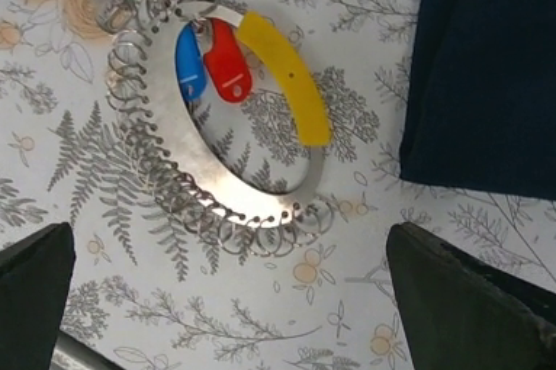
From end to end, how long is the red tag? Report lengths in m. 0.039 m
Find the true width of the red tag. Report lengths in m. 0.022 m
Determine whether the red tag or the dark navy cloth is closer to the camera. the dark navy cloth
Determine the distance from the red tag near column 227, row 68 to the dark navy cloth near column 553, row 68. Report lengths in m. 0.159 m
